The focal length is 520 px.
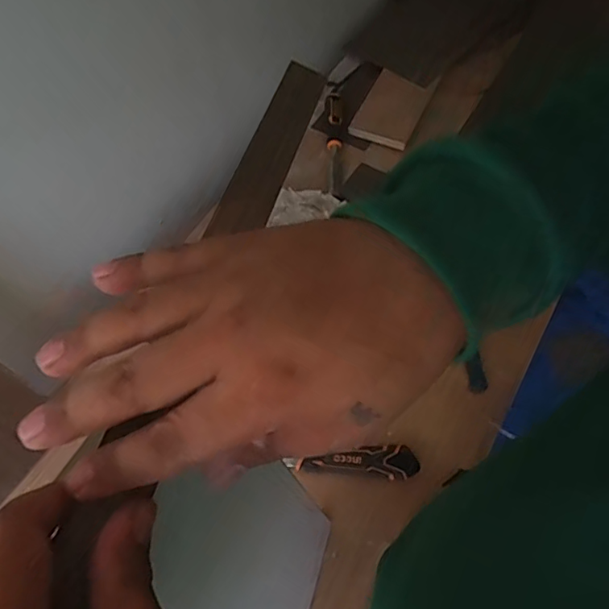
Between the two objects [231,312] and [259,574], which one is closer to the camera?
[231,312]

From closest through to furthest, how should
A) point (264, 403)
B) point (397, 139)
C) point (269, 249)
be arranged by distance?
point (264, 403) → point (269, 249) → point (397, 139)

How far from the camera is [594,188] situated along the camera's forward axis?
0.271 metres

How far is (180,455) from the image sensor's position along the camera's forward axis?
0.180m

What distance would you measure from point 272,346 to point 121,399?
5.9 cm

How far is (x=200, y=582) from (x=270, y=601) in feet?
0.296

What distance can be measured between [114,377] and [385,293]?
10.0 centimetres

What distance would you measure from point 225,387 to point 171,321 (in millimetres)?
37

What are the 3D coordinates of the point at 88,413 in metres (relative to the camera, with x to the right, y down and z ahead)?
(-0.078, 0.039, 0.187)

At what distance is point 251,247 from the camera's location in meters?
0.201

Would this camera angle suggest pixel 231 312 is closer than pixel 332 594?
Yes

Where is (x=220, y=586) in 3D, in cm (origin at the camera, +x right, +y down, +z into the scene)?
(-10.4, 34.8, 64.1)

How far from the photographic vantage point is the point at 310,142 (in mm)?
998

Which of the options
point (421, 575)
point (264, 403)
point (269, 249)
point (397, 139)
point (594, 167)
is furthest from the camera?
point (397, 139)

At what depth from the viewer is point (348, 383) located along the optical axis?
17.1cm

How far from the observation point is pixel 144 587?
0.185 metres

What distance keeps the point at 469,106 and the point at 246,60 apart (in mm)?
430

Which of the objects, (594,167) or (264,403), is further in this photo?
(594,167)

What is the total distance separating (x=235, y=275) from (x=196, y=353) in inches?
1.30

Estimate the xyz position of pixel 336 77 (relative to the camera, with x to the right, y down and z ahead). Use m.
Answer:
(0.070, -0.499, 1.139)

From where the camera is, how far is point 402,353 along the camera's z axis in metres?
0.176

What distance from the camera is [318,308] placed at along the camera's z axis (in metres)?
0.176

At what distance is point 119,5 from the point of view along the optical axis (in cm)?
104.9
